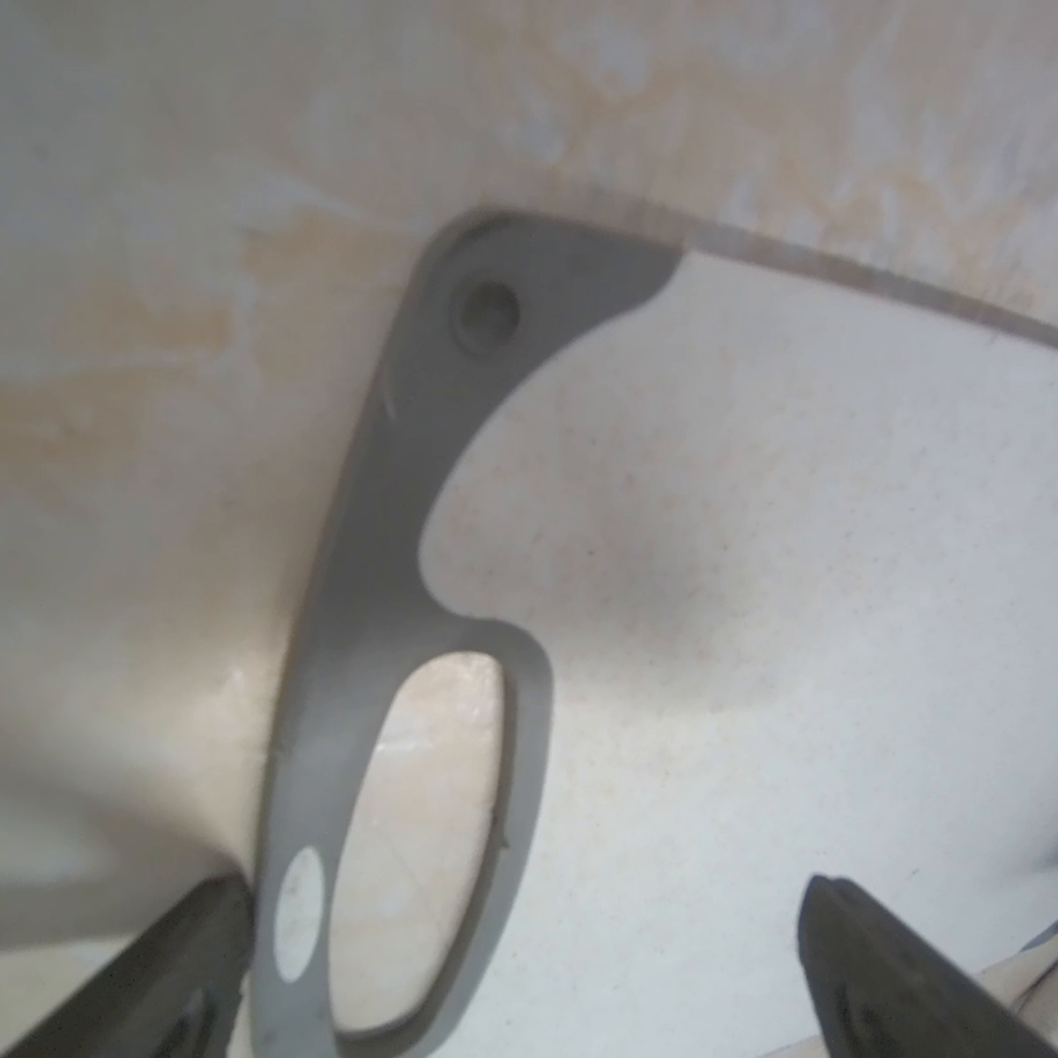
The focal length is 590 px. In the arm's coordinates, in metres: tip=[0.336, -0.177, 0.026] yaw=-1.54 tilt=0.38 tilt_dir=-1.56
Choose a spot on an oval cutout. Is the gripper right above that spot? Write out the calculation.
Oval cutout: at (431, 784)
Spot straight below the gripper: (481, 836)
Offset right in the picture ≈ -0.009 m
Offset up in the picture ≈ 0.014 m
Picture right, in the arm's axes = (cos(yaw), sin(yaw)) = (cos(-1.54), sin(-1.54)) = (0.031, -1.000)
Picture up, in the arm's axes = (-sin(yaw), cos(yaw)) = (1.000, 0.031)
Move = offset right × picture right + offset up × picture up = -0.009 × (0.031, -1.000) + 0.014 × (1.000, 0.031) = (0.014, 0.009) m
Goal = tip + move = (0.336, -0.177) + (0.014, 0.009) = (0.350, -0.168) m
Distance to move = √(0.014² + 0.009²) = 0.017 m
Lined up (within 0.02 m)? 0.017 < 0.02, so yes
